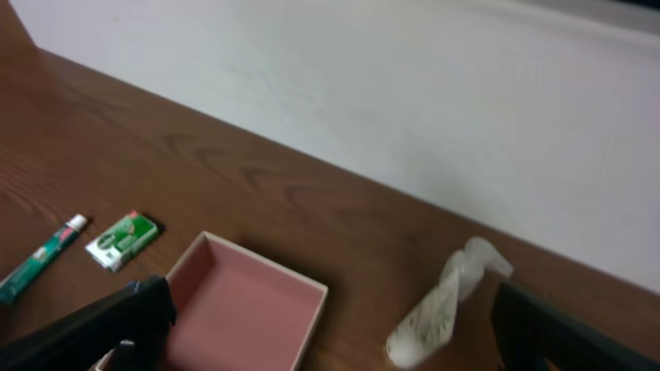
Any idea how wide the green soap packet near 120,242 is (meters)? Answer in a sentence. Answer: To fit around the green soap packet near 120,242, the fingers should spread 0.058m.
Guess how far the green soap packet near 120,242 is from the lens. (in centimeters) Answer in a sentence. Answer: The green soap packet near 120,242 lies at roughly 51.0cm from the camera.
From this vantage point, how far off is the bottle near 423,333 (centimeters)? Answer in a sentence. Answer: From the viewpoint of this photo, the bottle near 423,333 is 33.9cm away.
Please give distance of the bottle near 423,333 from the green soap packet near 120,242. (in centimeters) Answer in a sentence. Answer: The distance of the bottle near 423,333 from the green soap packet near 120,242 is about 45.3cm.
